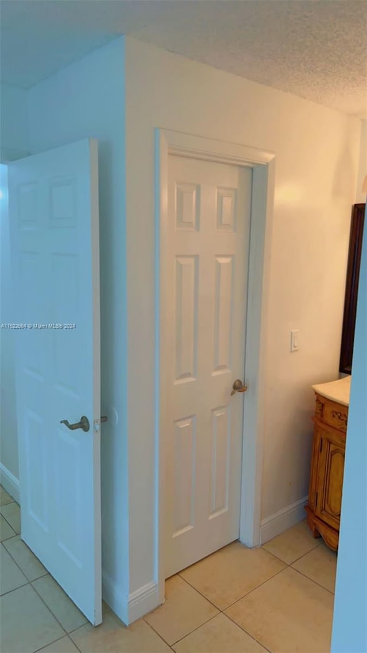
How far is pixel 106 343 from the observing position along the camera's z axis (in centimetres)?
188

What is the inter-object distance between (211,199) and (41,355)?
3.51ft

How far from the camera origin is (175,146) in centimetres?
180

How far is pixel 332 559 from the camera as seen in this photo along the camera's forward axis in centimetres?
240

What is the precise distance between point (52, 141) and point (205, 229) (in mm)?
814

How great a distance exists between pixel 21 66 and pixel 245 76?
3.14 feet

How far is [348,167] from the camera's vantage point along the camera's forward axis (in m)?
2.61

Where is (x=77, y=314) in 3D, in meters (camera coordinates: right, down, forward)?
(-0.42, -0.05, 1.81)

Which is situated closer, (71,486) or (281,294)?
(71,486)

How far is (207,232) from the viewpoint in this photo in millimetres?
2086

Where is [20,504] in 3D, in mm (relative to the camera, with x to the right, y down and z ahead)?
(-877, 958, 2445)

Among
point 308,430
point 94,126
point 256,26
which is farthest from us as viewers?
point 308,430

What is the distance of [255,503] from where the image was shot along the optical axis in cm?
244

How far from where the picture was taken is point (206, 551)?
2.38 meters

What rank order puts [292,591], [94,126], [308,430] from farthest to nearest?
[308,430] > [292,591] > [94,126]

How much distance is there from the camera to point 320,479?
2.50 m

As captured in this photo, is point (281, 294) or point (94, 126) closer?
point (94, 126)

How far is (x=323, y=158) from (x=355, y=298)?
2.78 feet

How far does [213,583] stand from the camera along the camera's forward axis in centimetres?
220

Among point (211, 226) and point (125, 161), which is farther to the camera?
point (211, 226)

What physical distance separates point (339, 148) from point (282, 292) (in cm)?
90

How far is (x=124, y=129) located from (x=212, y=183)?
1.81 ft

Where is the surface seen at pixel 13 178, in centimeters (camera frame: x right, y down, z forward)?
(-81, -71, 217)
